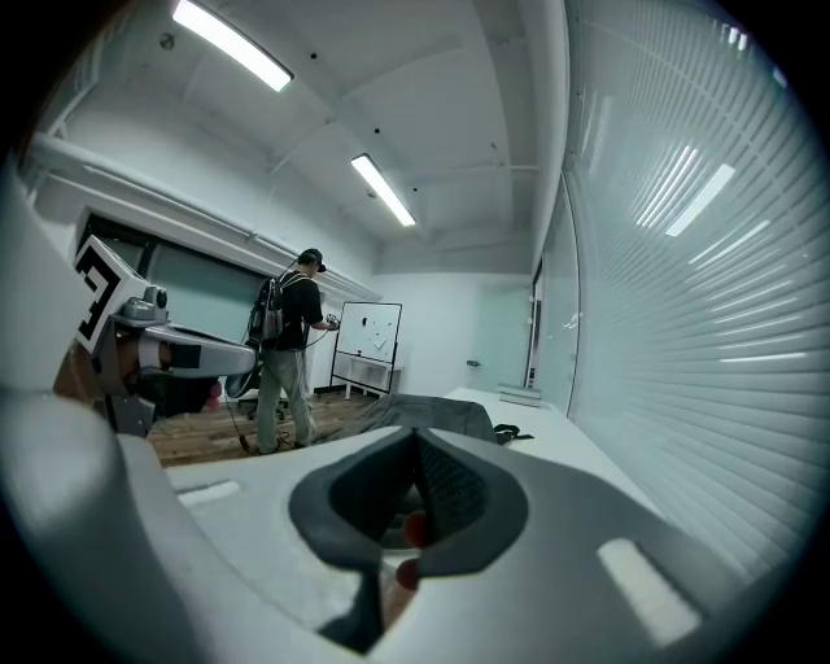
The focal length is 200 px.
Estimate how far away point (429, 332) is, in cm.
350.0
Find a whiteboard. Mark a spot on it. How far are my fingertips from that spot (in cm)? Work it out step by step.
Where the fingertips would meet: pixel (404, 421), depth ≈ 10.7 cm
Whiteboard: pixel (367, 323), depth ≈ 322.2 cm
Ahead = object depth − fingertip depth = 322.2 − 10.7 = 311.5 cm
Right of the fingertips ≈ -81.3 cm
Down from the fingertips ≈ -15.1 cm
Straight-line distance = √(ahead² + right² + down²) = √(311.5² + (-81.3)² + (-15.1)²) = 322.3 cm
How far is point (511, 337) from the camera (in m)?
2.914
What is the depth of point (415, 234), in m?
3.940
